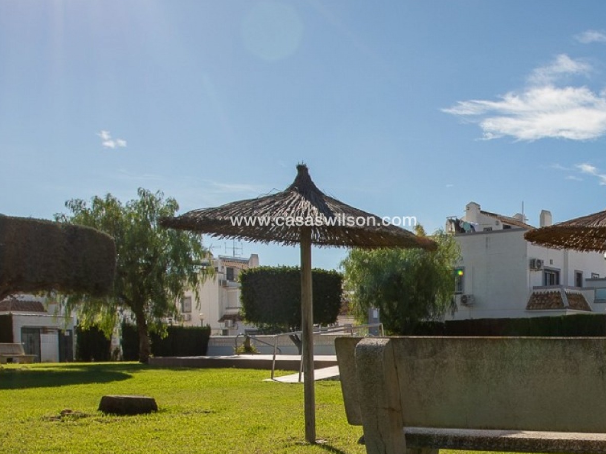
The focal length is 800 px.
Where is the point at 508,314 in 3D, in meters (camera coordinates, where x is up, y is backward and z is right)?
(-5.08, -46.17, 11.87)

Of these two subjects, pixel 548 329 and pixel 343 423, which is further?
pixel 548 329

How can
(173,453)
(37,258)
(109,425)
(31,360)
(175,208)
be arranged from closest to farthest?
(173,453), (109,425), (37,258), (175,208), (31,360)

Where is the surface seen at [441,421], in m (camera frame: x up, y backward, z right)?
(-1.08, -4.44, 0.76)

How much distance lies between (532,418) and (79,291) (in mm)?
22692

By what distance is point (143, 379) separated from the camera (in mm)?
18716

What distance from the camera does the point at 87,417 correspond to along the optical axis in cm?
980

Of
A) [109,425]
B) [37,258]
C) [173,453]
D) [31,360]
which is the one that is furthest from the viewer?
[31,360]

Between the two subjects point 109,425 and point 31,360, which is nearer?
point 109,425

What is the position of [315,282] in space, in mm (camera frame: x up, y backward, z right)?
(-2996, -43155, 664)

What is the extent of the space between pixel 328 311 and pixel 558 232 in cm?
3281

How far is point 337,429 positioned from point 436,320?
34.6 m

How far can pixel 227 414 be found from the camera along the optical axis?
1026 cm

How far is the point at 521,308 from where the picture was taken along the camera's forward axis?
4559 centimetres

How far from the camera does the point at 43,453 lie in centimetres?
711

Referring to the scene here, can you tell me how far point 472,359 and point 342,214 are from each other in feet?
12.2

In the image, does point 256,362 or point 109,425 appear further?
point 256,362

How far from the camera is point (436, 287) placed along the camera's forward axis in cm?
4059

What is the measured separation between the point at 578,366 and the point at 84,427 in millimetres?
6297

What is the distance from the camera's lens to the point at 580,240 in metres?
12.1

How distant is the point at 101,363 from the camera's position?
30.9 meters

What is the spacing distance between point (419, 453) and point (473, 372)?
806 millimetres

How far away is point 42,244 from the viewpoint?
23.7m
